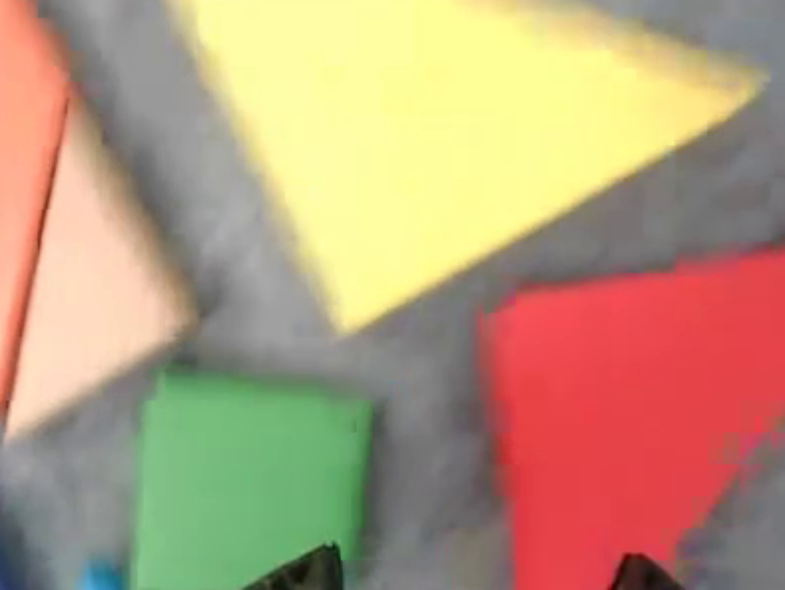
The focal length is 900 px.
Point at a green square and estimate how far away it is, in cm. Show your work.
Position in the image: (250, 483)
Edges: (135, 487), (363, 509)
Size in pixels = √((363 − 135)² + (509 − 487)²) = 229 px
Physical size ≈ 3.6 cm
Depth = focal length × physical size ÷ size in pixels = 900 × 3.6 ÷ 229 = 14.1 cm
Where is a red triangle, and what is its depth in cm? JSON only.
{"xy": [648, 413], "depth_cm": 14.4}
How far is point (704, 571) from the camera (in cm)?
15.7
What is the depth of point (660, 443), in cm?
14.5
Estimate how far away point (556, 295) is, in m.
0.139
